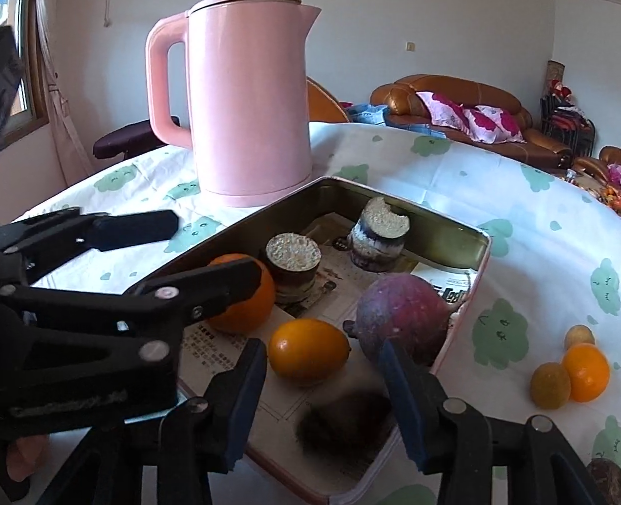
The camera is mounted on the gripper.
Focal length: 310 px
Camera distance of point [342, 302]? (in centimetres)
About 20.4 centimetres.
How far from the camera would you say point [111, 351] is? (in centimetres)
About 6.1 centimetres.
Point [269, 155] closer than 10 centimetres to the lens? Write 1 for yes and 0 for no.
0
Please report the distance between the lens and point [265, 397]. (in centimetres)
About 14.7 centimetres.
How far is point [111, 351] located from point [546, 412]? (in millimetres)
About 210 millimetres.
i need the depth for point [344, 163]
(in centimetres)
About 37.2 centimetres.
